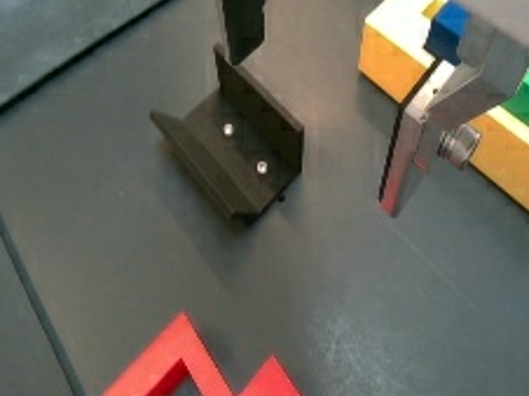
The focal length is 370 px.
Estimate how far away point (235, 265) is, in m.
0.32
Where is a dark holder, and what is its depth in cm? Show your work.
Location: (239, 144)
Edges: (198, 105), (282, 190)
Apparent size = √((282 - 198)² + (190 - 105)²) = 120 px
Actual size ≈ 11.9 cm
Depth = focal length × actual size / apparent size = 370 × 11.9 / 120 = 36.7 cm
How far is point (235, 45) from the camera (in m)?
0.18
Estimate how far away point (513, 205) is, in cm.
34.4
